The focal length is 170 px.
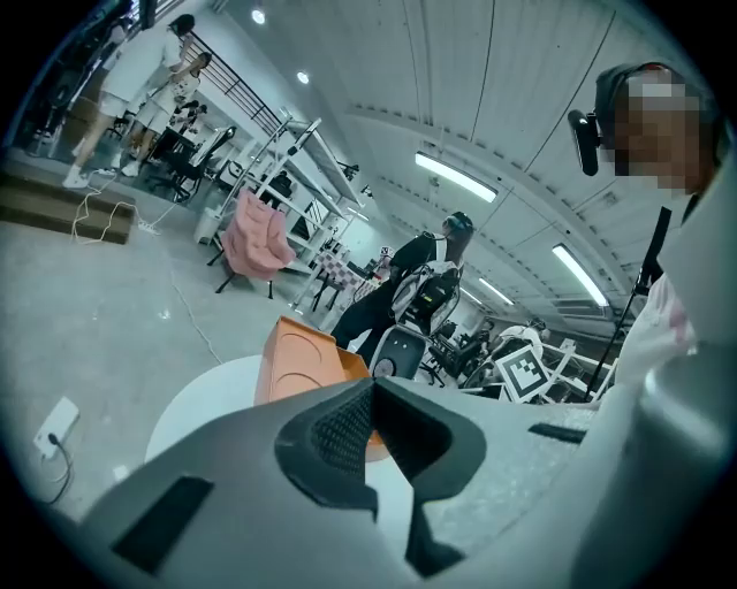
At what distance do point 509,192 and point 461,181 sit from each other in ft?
2.494

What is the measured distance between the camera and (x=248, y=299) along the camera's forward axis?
1542 mm

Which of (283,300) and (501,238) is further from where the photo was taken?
(501,238)

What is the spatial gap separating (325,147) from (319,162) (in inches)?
25.45

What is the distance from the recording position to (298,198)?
17.089 feet

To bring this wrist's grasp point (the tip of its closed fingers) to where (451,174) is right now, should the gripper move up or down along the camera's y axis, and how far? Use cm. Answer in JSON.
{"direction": "up", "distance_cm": 162.0}

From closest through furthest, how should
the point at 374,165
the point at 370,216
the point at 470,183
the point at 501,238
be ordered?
the point at 470,183 < the point at 501,238 < the point at 374,165 < the point at 370,216

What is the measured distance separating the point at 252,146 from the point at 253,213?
708.9 cm

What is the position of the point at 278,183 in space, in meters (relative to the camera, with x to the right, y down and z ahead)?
(-1.764, -2.083, 2.776)

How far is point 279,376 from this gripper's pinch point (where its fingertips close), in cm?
17.4

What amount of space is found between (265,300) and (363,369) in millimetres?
1755

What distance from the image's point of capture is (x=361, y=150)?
302.2cm

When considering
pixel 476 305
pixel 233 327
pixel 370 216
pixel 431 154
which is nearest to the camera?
pixel 233 327

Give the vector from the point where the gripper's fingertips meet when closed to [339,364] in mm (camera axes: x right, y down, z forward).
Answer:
(-72, 92, 226)

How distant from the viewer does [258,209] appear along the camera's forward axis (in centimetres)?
165.4

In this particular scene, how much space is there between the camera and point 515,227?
7.753 ft

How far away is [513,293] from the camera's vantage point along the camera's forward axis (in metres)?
3.940

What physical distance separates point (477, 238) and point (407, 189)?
200.2cm

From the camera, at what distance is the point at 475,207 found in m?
2.755

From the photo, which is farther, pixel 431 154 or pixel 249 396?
pixel 431 154

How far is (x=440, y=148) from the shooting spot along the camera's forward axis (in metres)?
1.805

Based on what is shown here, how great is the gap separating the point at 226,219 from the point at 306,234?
14.935 feet

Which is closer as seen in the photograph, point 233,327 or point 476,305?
point 233,327

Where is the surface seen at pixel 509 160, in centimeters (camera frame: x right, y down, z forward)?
(164.8, -157.7, 144.3)

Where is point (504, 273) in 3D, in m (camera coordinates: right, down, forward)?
(3.257, -0.473, 3.627)

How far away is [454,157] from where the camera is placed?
1.986 m

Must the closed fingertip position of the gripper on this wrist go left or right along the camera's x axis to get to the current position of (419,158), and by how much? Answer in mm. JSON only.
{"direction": "right", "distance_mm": 671}
